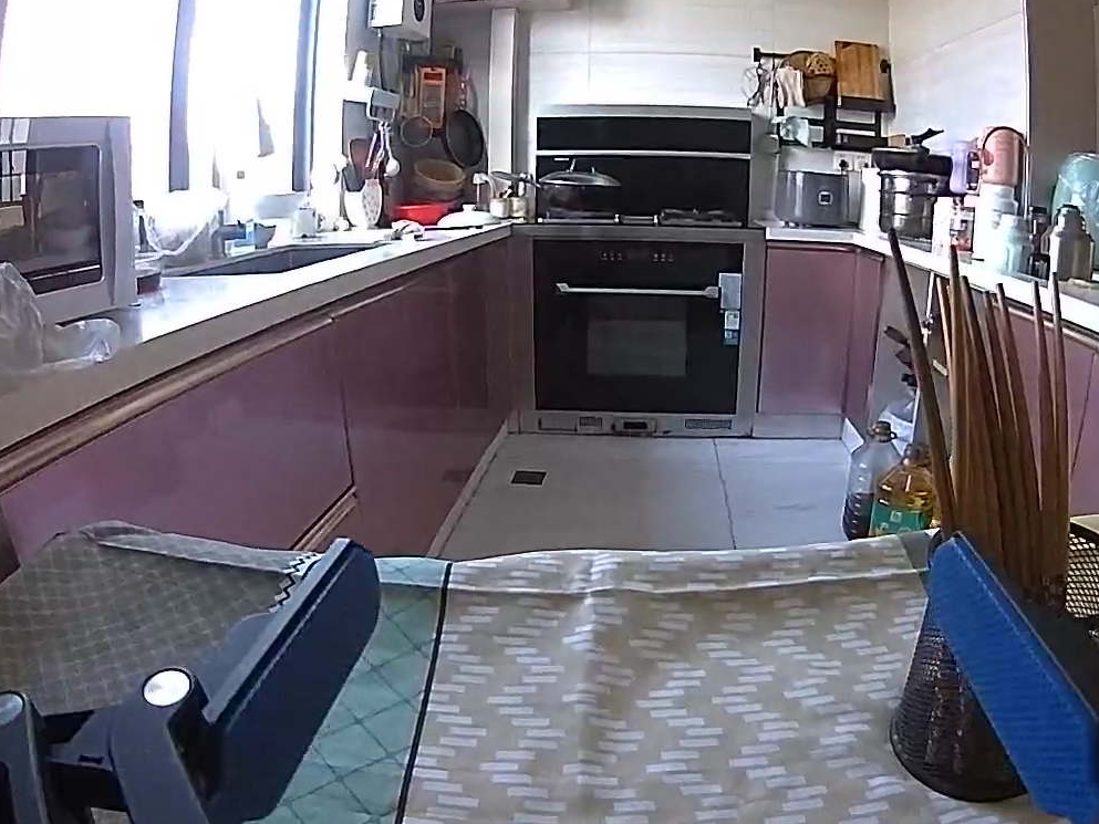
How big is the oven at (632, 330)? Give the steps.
Physical size ≈ 82.9 cm
Edge pixels: (529, 327), (758, 334)
Apparent size = √((758 - 529)² + (334 - 327)²) = 229 px
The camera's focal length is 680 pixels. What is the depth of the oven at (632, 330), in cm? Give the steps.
Depth = focal length × physical size / apparent size = 680 × 82.9 / 229 = 246.2 cm
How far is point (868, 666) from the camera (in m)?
0.302
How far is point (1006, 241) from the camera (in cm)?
143.9
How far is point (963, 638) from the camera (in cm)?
9.3
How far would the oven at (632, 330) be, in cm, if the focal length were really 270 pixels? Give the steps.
Depth = focal length × physical size / apparent size = 270 × 82.9 / 229 = 97.7 cm
